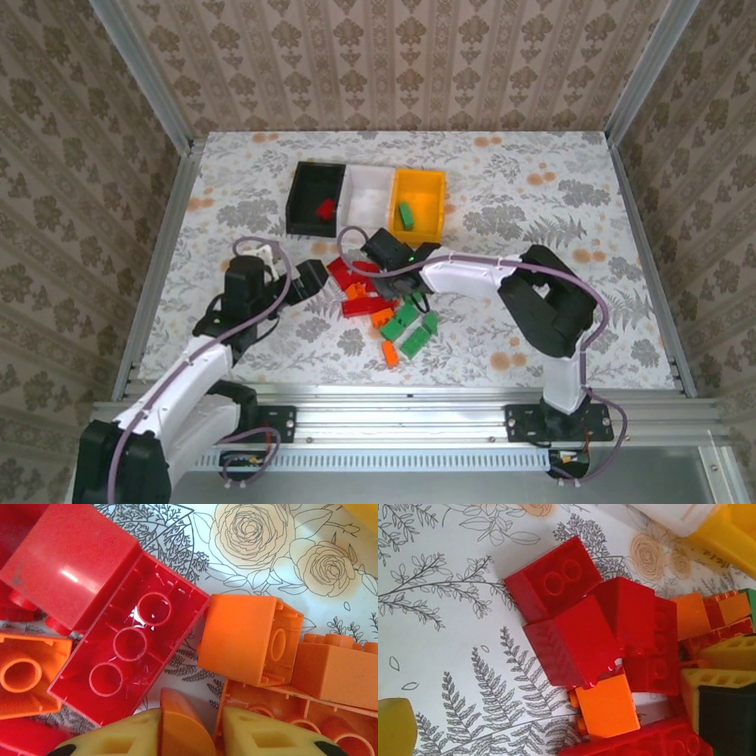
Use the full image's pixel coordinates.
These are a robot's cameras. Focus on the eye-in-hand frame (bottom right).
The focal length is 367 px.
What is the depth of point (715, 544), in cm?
29.8
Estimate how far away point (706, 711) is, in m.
0.22
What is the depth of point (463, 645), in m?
0.18
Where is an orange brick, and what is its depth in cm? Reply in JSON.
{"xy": [606, 704], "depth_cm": 20.0}
